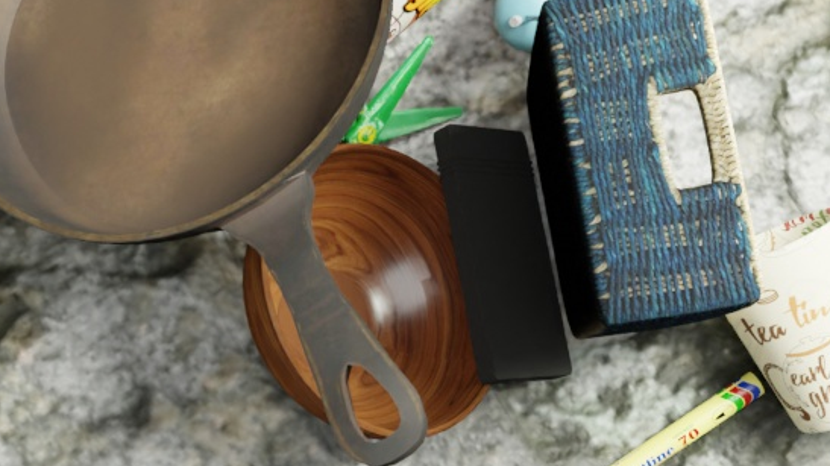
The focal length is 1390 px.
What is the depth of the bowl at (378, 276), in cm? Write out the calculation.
Edges: (367, 146), (369, 438)
Real size across the line of sight: about 14.5 cm
Apparent size = sqrt((369 - 367)^2 + (438 - 146)^2) = 292 px
Distance from the camera = focal length * real size / apparent size = 1390 * 14.5 / 292 = 69.0 cm
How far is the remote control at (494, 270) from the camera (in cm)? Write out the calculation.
Edges: (476, 125), (524, 382)
Real size across the line of sight: about 13.4 cm
Apparent size = sqrt((524 - 476)^2 + (382 - 125)^2) = 261 px
Distance from the camera = focal length * real size / apparent size = 1390 * 13.4 / 261 = 71.4 cm
